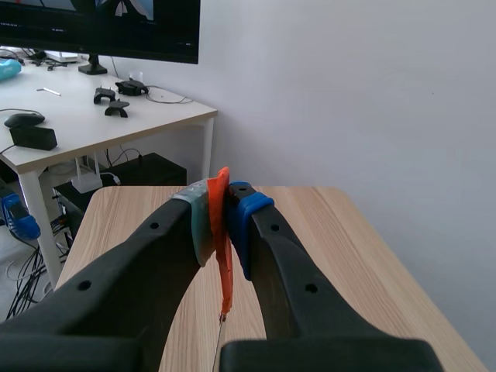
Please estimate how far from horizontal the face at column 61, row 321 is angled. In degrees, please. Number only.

13

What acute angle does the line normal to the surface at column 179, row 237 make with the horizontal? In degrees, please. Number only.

9

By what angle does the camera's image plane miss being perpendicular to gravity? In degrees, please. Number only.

58

